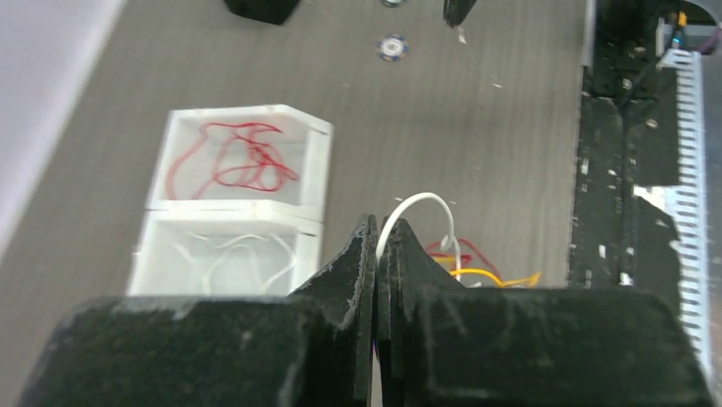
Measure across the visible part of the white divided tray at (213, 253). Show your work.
Actual size ≈ 18.9 cm
Edge pixels: (135, 253), (319, 253)
Size in the image = 319 - 135 = 184 px
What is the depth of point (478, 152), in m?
0.503
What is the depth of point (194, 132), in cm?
49.9
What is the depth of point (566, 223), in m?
0.458
